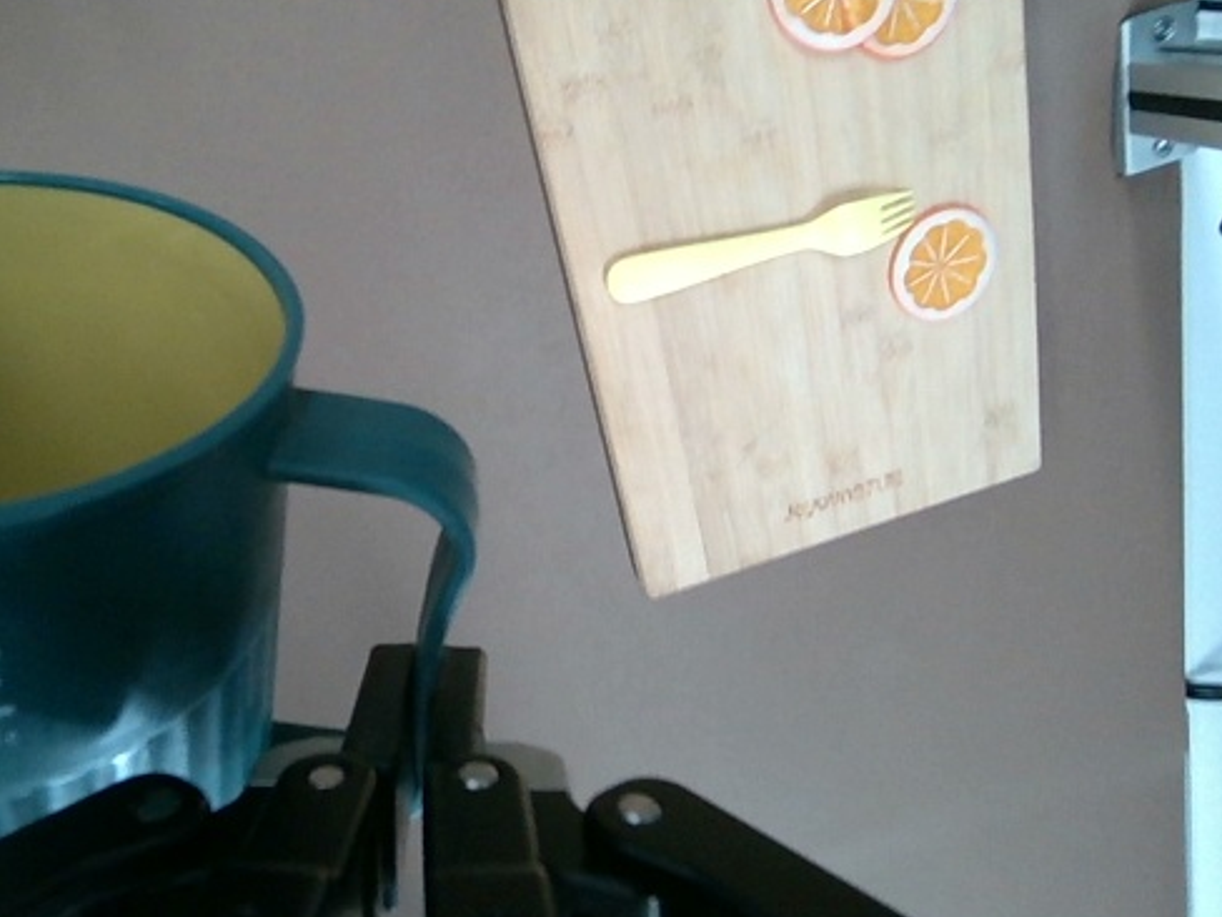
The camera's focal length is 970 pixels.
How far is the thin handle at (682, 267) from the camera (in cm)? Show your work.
True size ≈ 10.0 cm
Edges: (606, 283), (805, 243)
Size in the image = sqrt((805 - 606)^2 + (283 - 243)^2) = 203 px
Depth = focal length * true size / size in the image = 970 * 10.0 / 203 = 47.8 cm
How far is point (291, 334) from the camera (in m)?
0.120
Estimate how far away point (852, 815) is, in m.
0.649
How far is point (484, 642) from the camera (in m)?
0.550
